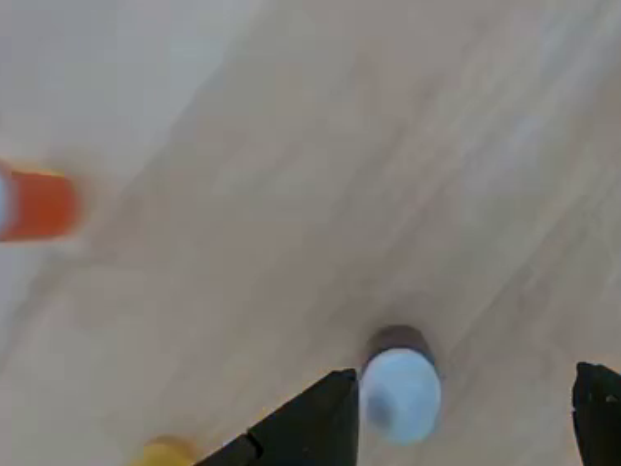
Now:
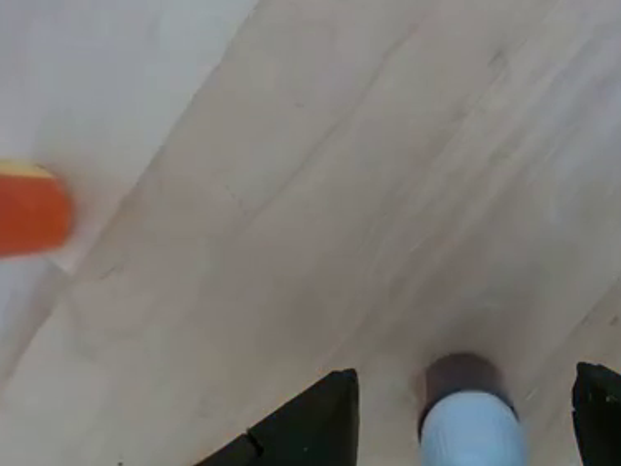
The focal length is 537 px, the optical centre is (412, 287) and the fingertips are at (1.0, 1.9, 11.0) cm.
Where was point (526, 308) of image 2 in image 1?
[450, 290]
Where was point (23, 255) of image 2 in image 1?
[37, 240]
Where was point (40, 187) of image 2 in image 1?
[54, 185]
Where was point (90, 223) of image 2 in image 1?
[92, 215]
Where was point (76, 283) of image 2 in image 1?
[78, 265]
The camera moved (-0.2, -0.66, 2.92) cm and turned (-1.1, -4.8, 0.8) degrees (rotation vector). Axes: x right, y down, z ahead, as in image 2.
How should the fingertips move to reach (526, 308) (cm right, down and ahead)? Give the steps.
Match in image 1: (450, 290)
Lens distortion: small
Without the rotation = (450, 290) rotated by (1.1, 4.8, -0.8) degrees = (496, 279)
Disparity in x = 496 - 526 = -30 px
Pixels from centre = 496 - 412 = 84 px
Depth = (focal length × move right - pixels from centre × move ahead) / disparity = (537 × (-0.2) - 84 × 2.92) / (-30) = (-107.4 - 245.28) / (-30) = -352.68 / (-30) = 11.8 cm
Right of the camera = (x - centre x) × depth / focal length = (526 - 412) × 11.8 / 537 = 2.5 cm
Down from the camera = (y - centre y) × depth / focal length = (308 - 287) × 11.8 / 537 = 0.5 cm
Offset = (right, down, depth) - fingertips = (2.5, 0.5, 11.8) - (1.0, 1.9, 11.0) = (1.5, -1.4, 0.8) cm
Between the fingers? maybe
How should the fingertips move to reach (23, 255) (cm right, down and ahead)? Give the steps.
Match in image 1: (37, 240)
Lens distortion: small
Without the rotation = (37, 240) rotated by (1.1, 4.8, -0.8) degrees = (99, 237)
Disparity in x = 99 - 23 = 76 px
Pixels from centre = 99 - 412 = -313 px
Depth = (focal length × move right - pixels from centre × move ahead) / disparity = (537 × (-0.2) - (-313) × 2.92) / 76 = (-107.4 - (-913.96)) / 76 = 806.56 / 76 = 10.6 cm
Right of the camera = (x - centre x) × depth / focal length = (23 - 412) × 10.6 / 537 = -7.7 cm
Down from the camera = (y - centre y) × depth / focal length = (255 - 287) × 10.6 / 537 = -0.6 cm
Offset = (right, down, depth) - fingertips = (-7.7, -0.6, 10.6) - (1.0, 1.9, 11.0) = (-8.7, -2.5, -0.4) cm
Between the fingers? no
